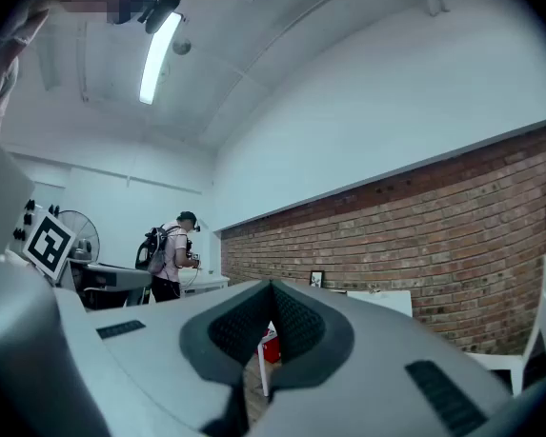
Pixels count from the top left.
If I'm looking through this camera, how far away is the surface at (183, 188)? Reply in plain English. It's roughly 224 centimeters from the lens.
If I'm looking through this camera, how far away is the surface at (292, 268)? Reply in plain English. It's roughly 121 centimeters from the lens.
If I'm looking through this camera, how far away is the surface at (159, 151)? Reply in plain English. It's roughly 202 centimeters from the lens.
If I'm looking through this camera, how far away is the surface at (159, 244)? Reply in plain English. It's roughly 104 centimeters from the lens.
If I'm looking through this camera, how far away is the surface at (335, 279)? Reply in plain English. It's roughly 92 centimeters from the lens.
